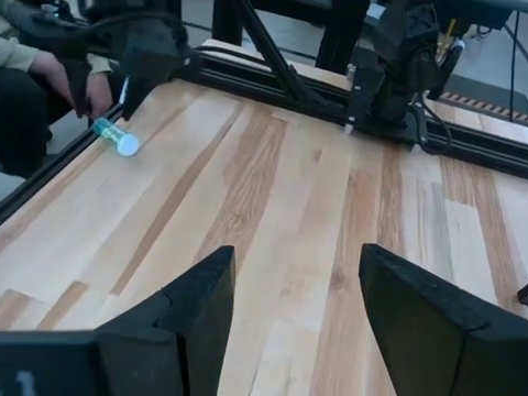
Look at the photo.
If the gripper were to line up with the black frame rail seen at column 73, row 152, would it shift left or right? left
How far does the hand have to reach forward to get level with the black frame rail seen at column 73, row 152? roughly 0.322 m
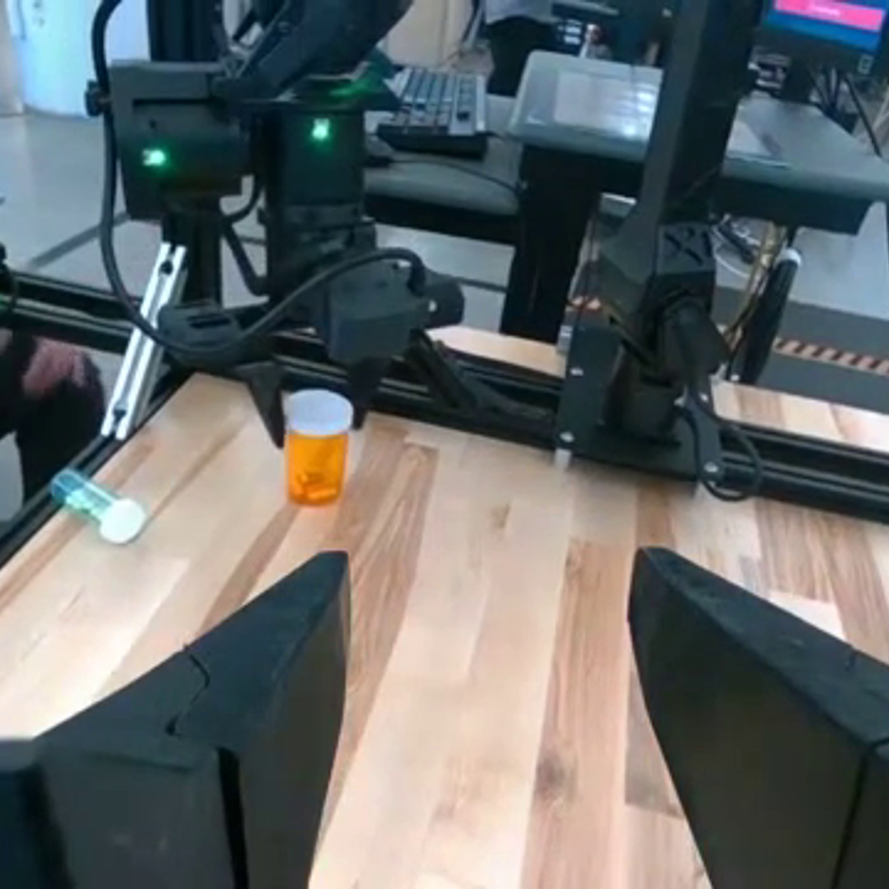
If the gripper were to line up with the white cap, would it shift left or right? left
How far does the hand have to reach forward to get level with the white cap? roughly 0.399 m
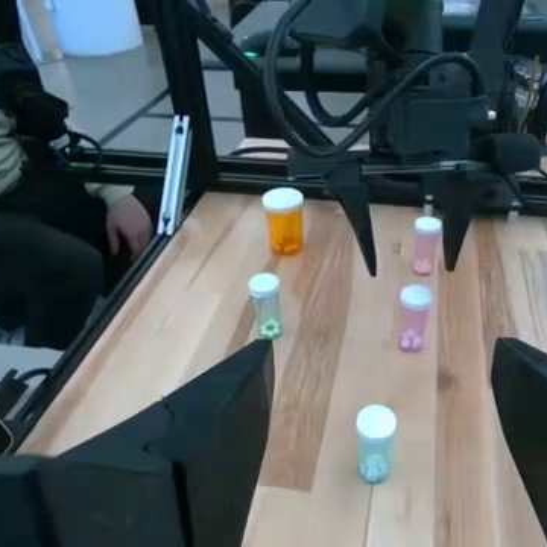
If the gripper were to line up with the pink bottle seen at column 426, row 242, would it shift left or right? right
How far does the hand have to reach forward to get level with the pink bottle seen at column 426, row 242? roughly 0.400 m
